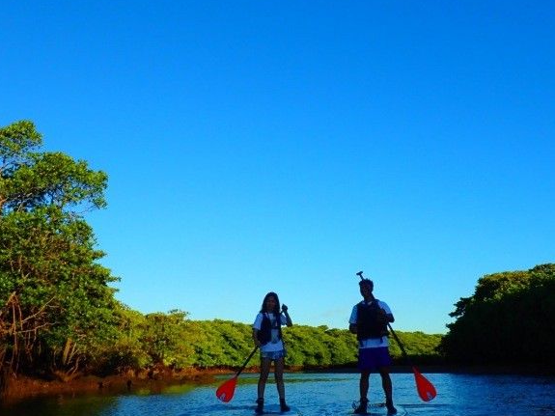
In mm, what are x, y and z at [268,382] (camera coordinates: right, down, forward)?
(-529, 11326, 44884)

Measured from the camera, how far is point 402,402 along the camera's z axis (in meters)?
17.9

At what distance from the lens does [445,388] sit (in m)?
25.7

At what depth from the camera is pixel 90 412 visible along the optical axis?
1861 centimetres

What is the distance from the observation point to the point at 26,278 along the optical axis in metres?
28.0

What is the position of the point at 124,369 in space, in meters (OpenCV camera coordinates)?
(-10.52, 11.08, 48.21)

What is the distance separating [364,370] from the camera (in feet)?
44.3

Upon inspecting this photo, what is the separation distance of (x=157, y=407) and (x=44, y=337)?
42.0 ft

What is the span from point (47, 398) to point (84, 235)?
834 centimetres

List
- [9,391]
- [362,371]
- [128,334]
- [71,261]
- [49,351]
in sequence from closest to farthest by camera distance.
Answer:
1. [362,371]
2. [9,391]
3. [71,261]
4. [49,351]
5. [128,334]

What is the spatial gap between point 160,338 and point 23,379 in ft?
79.5

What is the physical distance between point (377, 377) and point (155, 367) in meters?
20.5

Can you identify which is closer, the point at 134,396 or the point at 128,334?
the point at 134,396

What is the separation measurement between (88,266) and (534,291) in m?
35.7

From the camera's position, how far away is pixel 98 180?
33.0 metres

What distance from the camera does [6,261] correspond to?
27.6 m

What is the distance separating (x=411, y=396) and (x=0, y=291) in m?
15.1

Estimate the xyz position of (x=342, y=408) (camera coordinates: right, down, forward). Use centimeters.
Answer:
(164, 506, 1734)

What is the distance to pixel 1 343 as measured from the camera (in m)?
28.8

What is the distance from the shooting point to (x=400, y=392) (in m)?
22.6

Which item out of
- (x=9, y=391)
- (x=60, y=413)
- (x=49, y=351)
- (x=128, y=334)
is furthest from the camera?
(x=128, y=334)

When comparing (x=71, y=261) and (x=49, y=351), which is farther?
(x=49, y=351)

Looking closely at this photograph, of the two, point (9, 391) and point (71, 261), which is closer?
point (9, 391)
